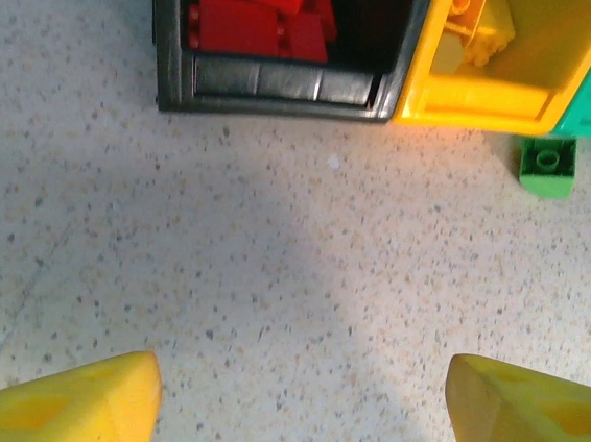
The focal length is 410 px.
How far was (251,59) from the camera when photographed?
184mm

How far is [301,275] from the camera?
0.213 m

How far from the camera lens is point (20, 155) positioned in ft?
0.599

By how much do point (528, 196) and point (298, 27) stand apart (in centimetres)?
19.7

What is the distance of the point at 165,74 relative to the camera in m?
0.171

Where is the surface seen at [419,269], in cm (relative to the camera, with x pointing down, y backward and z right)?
(2.9, -23.8, 7.3)

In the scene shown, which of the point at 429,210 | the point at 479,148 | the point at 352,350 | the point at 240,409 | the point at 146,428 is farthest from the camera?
the point at 479,148

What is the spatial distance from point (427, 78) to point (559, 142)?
12.5cm

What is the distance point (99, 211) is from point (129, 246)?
0.071 ft

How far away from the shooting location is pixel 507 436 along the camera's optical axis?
2.61 inches

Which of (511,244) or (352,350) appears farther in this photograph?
(511,244)

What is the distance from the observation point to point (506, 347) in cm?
24.5

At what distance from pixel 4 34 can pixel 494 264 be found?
11.71 inches

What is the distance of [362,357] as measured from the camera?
213mm

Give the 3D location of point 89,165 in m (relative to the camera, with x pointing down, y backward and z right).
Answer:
(-0.026, -0.191, -0.097)

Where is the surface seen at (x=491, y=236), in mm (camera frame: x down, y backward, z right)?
(10, -263, 127)

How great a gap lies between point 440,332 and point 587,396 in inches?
6.71

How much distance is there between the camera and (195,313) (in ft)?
0.625

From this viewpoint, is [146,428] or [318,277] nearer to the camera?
[146,428]

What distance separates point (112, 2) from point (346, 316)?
208 mm

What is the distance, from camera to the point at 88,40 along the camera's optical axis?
0.207 m

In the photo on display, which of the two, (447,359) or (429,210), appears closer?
(447,359)

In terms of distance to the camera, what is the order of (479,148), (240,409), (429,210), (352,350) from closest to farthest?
(240,409) → (352,350) → (429,210) → (479,148)
